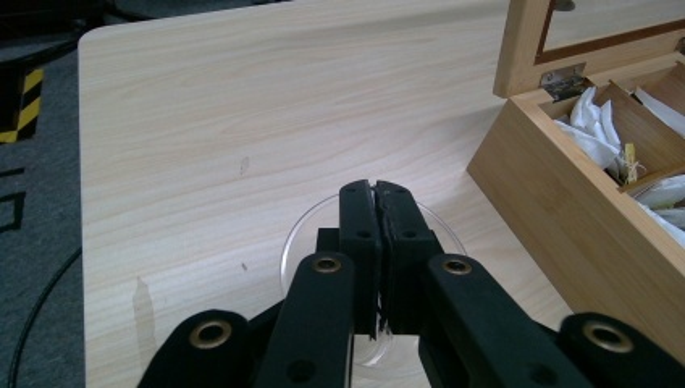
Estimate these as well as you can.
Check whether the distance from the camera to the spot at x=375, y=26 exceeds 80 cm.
Nope.

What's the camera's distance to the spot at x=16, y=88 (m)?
1.181 m.

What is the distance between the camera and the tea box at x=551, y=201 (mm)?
212 mm.

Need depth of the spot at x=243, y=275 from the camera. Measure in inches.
8.6 in.

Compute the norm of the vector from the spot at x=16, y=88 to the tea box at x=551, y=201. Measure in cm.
160.8 cm.

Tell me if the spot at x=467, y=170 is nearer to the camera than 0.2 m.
Nope.

